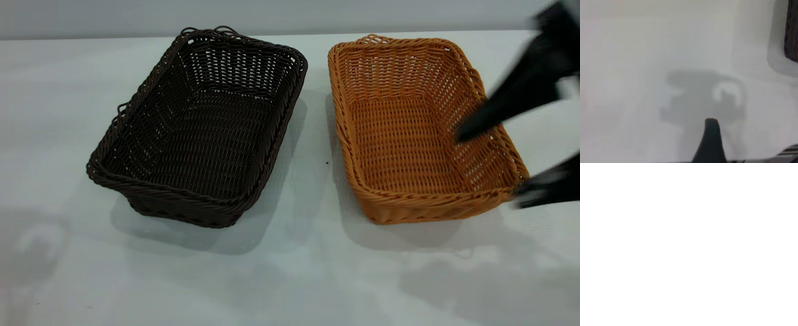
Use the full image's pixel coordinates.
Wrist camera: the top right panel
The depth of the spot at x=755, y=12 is 0.415 m.
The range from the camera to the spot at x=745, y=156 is 0.412 m.
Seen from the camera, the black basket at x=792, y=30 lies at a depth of 0.369 m.
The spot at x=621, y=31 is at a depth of 0.433 m.
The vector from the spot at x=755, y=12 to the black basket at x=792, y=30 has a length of 0.083 m.
